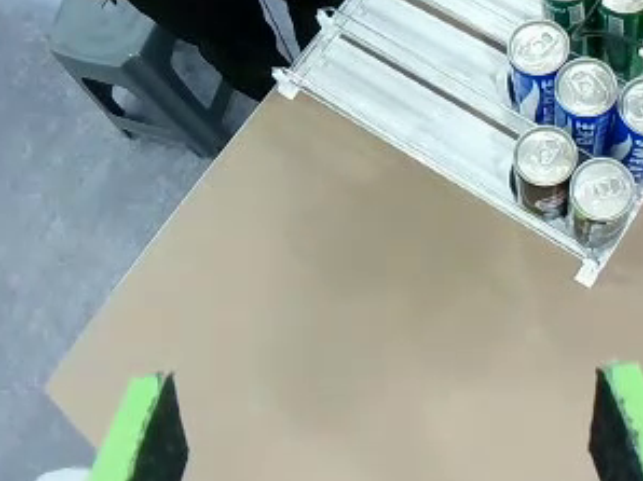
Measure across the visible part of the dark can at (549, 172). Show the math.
True size ≈ 4.7 cm
Edges: (514, 164), (571, 177)
Size in pixels = √((571 − 514)² + (177 − 164)²) = 58 px
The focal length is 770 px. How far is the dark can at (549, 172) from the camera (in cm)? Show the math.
Distance from the camera = focal length × true size / size in pixels = 770 × 4.7 / 58 = 62.4 cm
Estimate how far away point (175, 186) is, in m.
1.818
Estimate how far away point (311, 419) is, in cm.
69.9
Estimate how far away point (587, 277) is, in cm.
69.1
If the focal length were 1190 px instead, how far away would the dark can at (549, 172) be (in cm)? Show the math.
Distance from the camera = focal length × true size / size in pixels = 1190 × 4.7 / 58 = 96.4 cm
